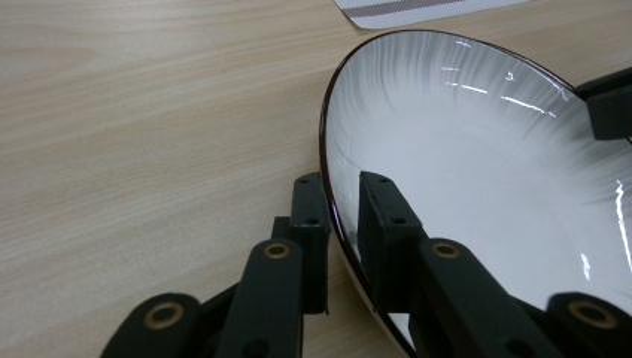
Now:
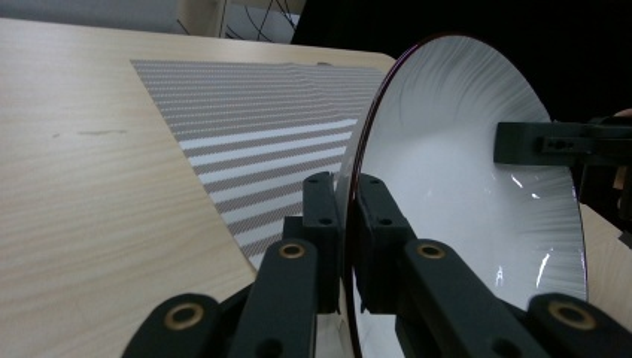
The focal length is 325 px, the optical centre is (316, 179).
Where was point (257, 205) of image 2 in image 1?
out of view
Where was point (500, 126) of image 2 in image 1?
moved
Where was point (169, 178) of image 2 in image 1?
out of view
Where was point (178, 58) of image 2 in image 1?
out of view
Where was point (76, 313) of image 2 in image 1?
[204, 38]
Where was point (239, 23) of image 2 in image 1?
out of view
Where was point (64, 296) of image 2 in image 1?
[192, 24]
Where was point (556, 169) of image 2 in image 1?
out of view
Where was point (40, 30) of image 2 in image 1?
out of view
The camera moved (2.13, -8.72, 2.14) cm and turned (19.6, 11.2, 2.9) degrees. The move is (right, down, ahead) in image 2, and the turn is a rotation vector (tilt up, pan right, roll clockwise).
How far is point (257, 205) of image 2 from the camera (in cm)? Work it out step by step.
Match in image 1: out of view, so can't triangulate
Estimated depth ≈ 27.7 cm
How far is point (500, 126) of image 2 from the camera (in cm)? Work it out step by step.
Match in image 1: it moved, so can't triangulate
Estimated depth ≈ 17.8 cm
